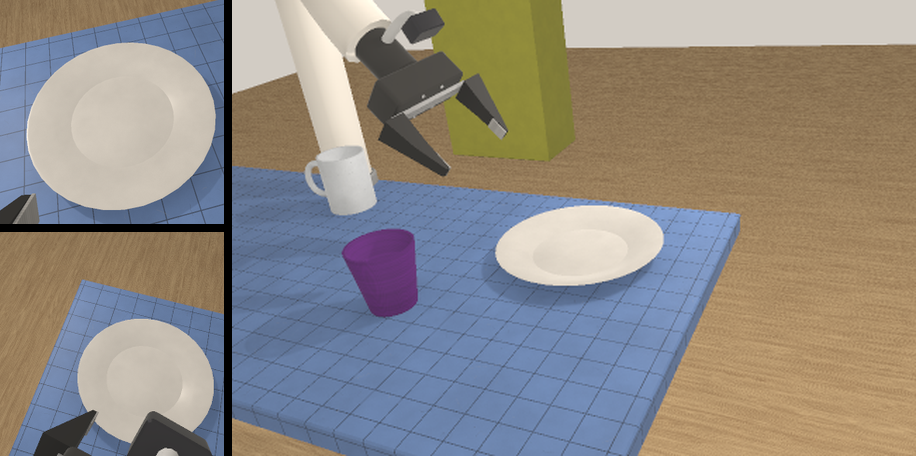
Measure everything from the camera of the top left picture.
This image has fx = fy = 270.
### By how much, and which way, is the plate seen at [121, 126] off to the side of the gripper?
Left by 17 millimetres

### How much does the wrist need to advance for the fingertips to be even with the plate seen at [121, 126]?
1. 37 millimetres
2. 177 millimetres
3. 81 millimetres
2. 177 millimetres

